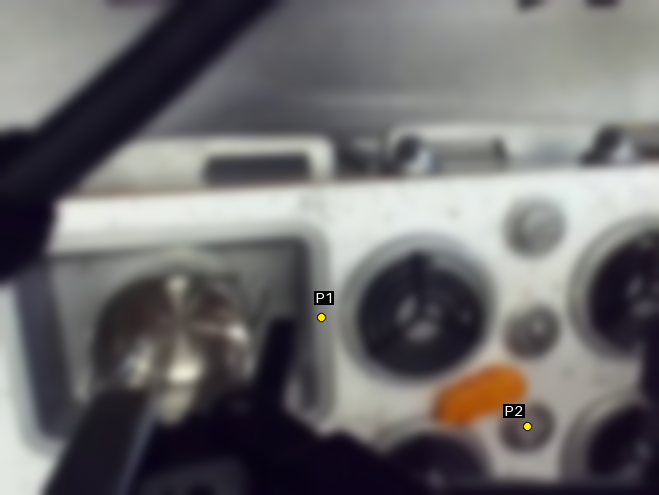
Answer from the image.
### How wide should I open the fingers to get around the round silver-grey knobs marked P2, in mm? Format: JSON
{"value_mm": 52}

